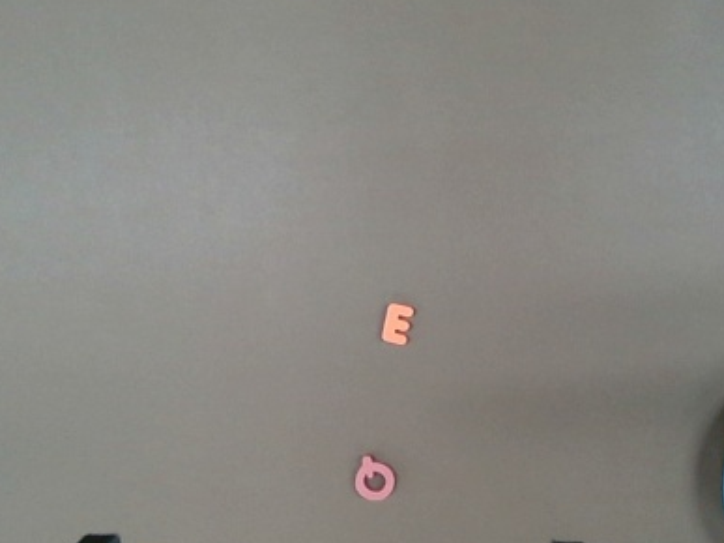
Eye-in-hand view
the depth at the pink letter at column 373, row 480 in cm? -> It's about 59.9 centimetres away.
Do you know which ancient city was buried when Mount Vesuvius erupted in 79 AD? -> Pompeii was buried by the eruption of Mount Vesuvius in 79 AD.
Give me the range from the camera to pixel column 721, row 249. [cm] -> It's roughly 57.7 centimetres from the lens.
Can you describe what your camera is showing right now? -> I see a plain grey surface with an orange letter E and a pink letter that looks like a Q lying on it, with dark objects partly visible at the edges.
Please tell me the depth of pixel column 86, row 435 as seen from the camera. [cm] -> Approximately 61.4 centimetres.
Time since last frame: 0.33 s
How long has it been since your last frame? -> 0.33 seconds
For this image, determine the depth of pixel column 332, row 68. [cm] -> Depth: 58.6 centimetres.
